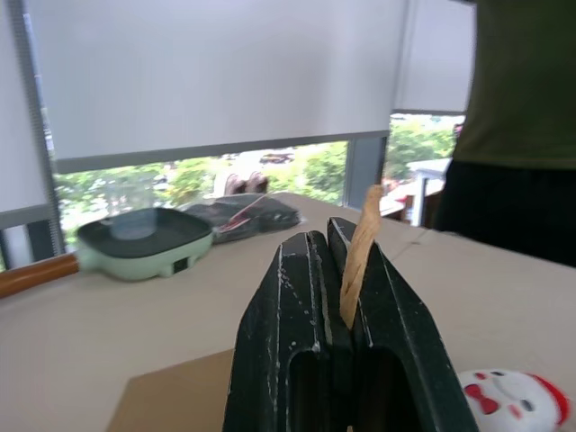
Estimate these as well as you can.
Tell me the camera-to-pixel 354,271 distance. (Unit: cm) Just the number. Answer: 6.6
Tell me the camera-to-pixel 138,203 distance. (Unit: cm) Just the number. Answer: 52.1
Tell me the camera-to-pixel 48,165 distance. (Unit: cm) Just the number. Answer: 62.3
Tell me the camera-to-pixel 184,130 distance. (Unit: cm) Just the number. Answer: 80.6
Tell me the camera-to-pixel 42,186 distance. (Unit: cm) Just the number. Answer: 62.3
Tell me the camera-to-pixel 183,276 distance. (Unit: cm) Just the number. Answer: 49.3
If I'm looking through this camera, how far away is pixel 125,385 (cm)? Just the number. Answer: 30.6
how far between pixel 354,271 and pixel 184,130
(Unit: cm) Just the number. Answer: 80.7
